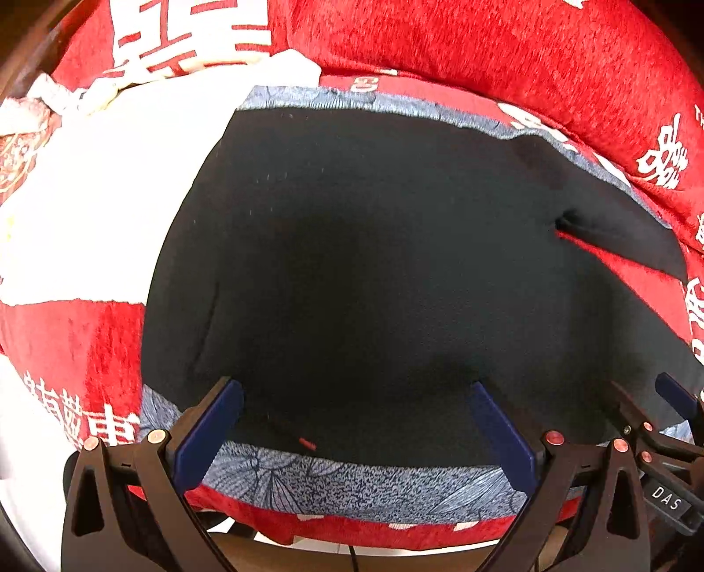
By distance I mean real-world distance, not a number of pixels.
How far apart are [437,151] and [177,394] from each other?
0.27 metres

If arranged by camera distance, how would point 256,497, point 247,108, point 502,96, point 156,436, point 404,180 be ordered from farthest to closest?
point 502,96, point 247,108, point 404,180, point 256,497, point 156,436

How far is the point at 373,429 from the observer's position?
0.454ft

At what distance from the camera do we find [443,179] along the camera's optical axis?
0.541ft

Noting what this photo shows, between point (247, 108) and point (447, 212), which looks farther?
point (247, 108)

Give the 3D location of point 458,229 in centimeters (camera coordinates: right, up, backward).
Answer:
(6.4, 4.3, -15.5)

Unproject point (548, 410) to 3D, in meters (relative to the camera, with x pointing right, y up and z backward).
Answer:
(0.121, -0.069, -0.127)

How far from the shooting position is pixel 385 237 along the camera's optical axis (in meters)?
0.16

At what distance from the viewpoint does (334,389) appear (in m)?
0.14

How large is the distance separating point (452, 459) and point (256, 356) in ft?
0.43

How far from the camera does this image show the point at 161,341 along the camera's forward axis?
154 mm

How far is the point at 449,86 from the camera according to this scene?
312mm

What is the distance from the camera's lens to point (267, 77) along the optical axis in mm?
263

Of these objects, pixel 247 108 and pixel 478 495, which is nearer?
pixel 478 495

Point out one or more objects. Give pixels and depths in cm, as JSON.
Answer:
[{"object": "blue-grey patterned mat", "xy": [352, 484], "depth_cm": 12.9}]

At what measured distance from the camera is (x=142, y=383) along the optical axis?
15.1 centimetres

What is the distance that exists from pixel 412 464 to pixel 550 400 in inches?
3.72

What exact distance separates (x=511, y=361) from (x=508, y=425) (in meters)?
0.08
